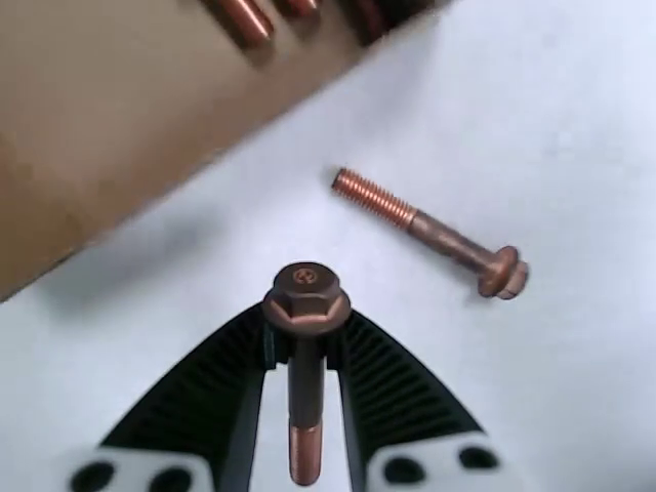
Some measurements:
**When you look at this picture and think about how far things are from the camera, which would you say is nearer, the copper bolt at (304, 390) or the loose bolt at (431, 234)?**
the copper bolt

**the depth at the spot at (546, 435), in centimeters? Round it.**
roughly 20 cm

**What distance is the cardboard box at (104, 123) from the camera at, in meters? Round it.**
roughly 0.15 m

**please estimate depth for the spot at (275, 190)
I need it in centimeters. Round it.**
roughly 16 cm

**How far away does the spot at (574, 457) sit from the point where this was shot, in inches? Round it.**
roughly 8 in

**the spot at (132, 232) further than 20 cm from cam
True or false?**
false

